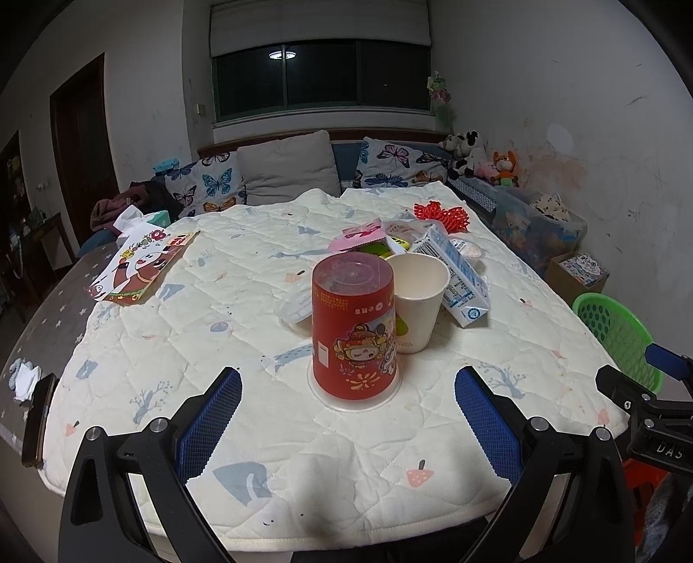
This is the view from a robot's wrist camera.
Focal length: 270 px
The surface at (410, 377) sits 23.9 cm from the camera.
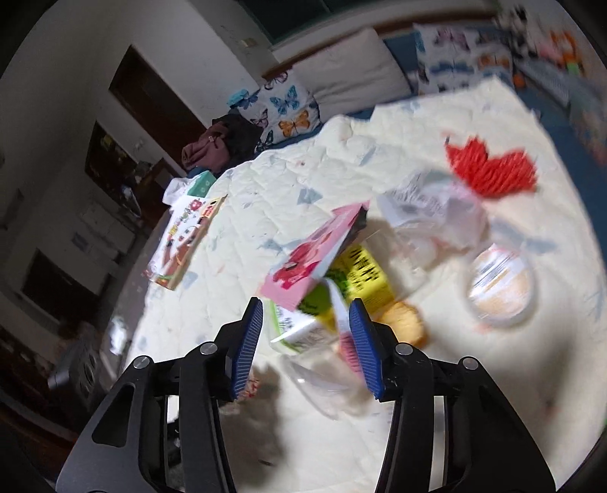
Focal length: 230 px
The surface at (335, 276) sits 18.9 cm from the camera.
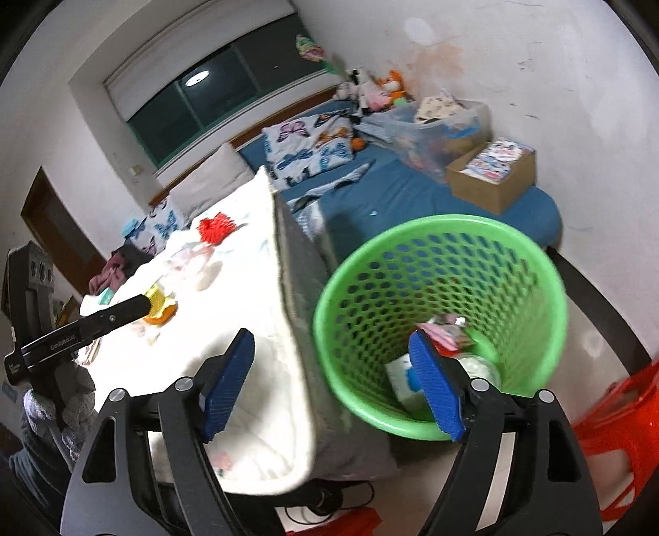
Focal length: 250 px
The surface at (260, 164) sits 159.1 cm from the camera.
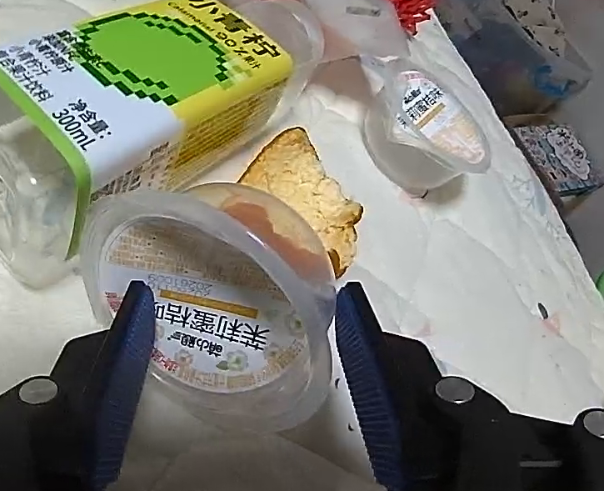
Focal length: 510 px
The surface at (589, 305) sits 28.4 cm from the camera.
